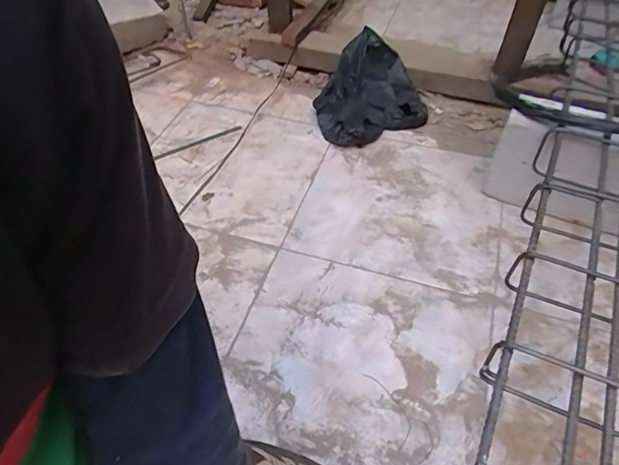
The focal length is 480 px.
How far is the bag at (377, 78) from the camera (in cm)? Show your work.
Edge pixels: (365, 25), (420, 127)
Real size ≈ 28.1 cm
Size in the image = √((420 − 365)² + (127 − 25)²) = 116 px
Depth = focal length × real size ÷ size in the image = 480 × 28.1 ÷ 116 = 116.3 cm
